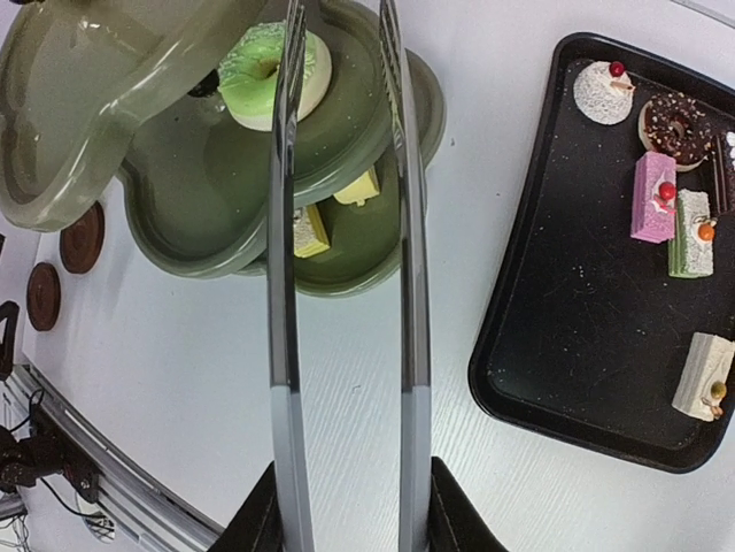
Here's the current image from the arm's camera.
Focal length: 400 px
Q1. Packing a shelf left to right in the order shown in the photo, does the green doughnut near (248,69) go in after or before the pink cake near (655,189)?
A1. before

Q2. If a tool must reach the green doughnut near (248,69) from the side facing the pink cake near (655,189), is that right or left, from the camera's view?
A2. right

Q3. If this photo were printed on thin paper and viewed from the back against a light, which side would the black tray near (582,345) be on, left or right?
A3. left

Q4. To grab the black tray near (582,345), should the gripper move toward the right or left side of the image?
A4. right

